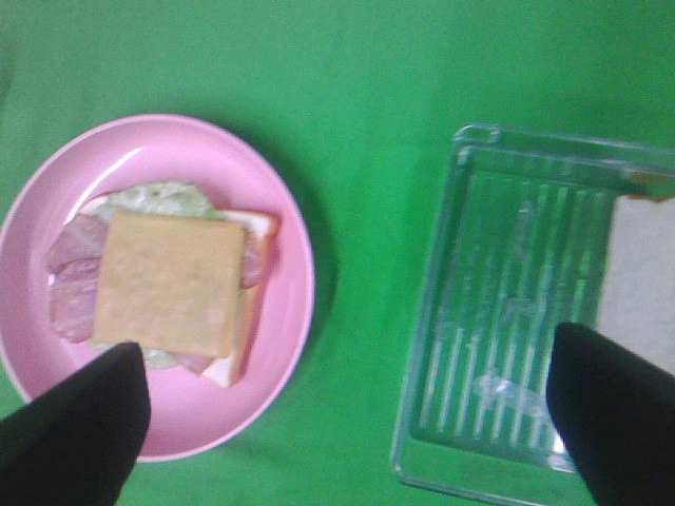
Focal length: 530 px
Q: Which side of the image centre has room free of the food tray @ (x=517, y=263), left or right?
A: Left
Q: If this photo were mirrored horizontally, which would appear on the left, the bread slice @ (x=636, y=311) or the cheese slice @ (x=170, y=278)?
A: The bread slice
